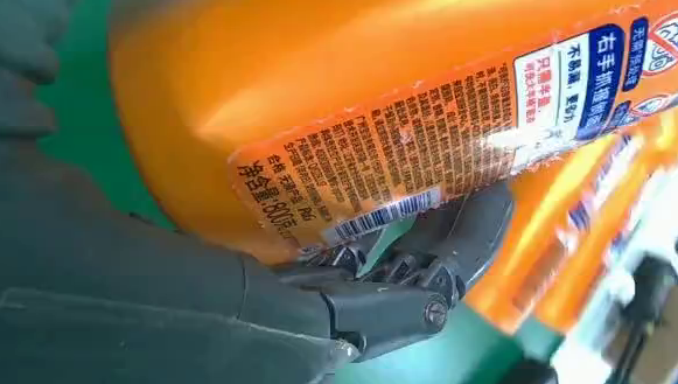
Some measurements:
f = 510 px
* **farther-by the spot at [565, 176] vs the spot at [140, 196]:** 110 mm
* **farther-by the spot at [495, 295] vs the spot at [130, 195]:** 129 mm
* **farther-by the spot at [545, 252] vs the spot at [93, 28]:** 171 mm
